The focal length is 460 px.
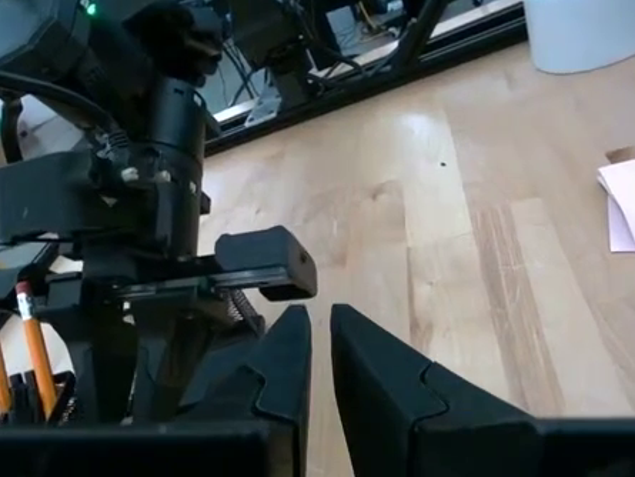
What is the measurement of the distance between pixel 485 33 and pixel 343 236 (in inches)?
12.66

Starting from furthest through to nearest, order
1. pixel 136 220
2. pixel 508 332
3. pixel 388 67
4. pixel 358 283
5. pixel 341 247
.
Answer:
pixel 388 67 > pixel 341 247 > pixel 358 283 > pixel 508 332 > pixel 136 220

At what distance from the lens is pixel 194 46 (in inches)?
10.26

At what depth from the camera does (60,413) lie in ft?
0.684

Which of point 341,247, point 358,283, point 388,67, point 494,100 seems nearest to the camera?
point 358,283

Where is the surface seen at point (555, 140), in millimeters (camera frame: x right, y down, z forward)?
(183, -76, 375)

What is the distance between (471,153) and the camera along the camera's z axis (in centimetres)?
40.8

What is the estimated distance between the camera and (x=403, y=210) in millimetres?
385

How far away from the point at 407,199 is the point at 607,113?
0.161 metres

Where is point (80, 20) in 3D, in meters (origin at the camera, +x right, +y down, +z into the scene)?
(-0.103, -0.095, 0.190)

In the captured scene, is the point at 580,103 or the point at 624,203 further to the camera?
the point at 580,103

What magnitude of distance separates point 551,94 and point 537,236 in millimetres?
183

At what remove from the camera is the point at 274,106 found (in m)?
0.645

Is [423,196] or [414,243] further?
[423,196]

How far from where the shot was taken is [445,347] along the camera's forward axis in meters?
0.272

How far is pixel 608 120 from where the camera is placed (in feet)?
1.210

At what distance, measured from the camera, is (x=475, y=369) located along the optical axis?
0.255m

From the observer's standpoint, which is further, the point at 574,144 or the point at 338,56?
the point at 338,56

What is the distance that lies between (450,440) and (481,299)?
25.3 cm

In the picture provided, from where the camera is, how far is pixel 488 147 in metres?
0.404

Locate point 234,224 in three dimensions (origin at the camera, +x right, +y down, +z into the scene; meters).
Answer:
(-0.088, -0.014, 0.483)

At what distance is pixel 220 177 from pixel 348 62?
219 millimetres

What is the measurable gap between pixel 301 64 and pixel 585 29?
313 millimetres
